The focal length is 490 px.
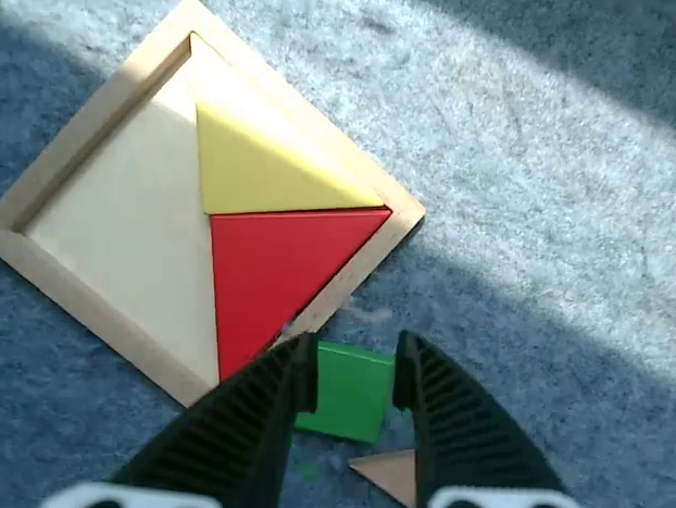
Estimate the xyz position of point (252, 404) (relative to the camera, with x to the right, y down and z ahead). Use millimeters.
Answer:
(-17, 30, 98)

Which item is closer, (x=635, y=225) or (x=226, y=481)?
(x=226, y=481)

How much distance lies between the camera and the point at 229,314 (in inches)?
7.40

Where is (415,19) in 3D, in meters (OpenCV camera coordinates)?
(0.031, -0.092, 0.194)

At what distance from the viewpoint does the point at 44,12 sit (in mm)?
189

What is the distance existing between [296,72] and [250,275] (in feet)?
0.266

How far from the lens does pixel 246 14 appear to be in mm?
192

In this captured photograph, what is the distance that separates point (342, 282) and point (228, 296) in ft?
0.143

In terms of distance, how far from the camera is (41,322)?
194mm

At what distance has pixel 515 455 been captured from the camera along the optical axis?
0.083 metres

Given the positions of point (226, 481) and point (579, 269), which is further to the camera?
point (579, 269)

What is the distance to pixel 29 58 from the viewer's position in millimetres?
189

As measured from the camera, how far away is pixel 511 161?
0.196 metres

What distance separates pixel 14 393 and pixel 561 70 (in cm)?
25.1

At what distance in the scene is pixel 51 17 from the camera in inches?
7.45

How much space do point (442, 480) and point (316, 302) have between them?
11.4 cm

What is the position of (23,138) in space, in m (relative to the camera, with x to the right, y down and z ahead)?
(-0.120, -0.044, 0.191)

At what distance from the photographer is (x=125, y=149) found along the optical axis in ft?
0.619
